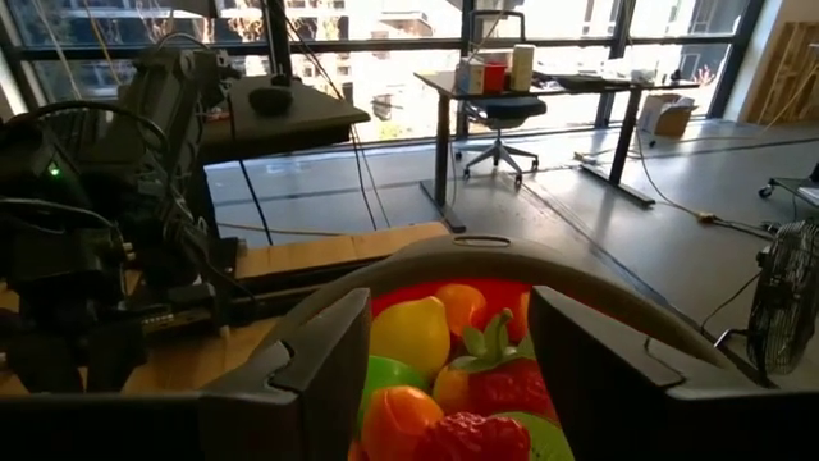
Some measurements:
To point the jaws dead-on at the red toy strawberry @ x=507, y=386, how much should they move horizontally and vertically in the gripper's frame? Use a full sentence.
The alignment correction needed for the red toy strawberry @ x=507, y=386 in the gripper's own frame is 2.2 centimetres to the right and 5.1 centimetres down.
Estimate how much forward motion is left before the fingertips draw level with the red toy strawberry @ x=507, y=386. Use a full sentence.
The red toy strawberry @ x=507, y=386 lies ahead of the gripper tips, along the gripper axis, by 2.6 centimetres.
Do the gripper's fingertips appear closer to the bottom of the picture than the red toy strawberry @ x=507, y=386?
No.
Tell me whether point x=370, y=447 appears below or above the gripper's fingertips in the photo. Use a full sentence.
In the photo, point x=370, y=447 is below the gripper's fingertips.
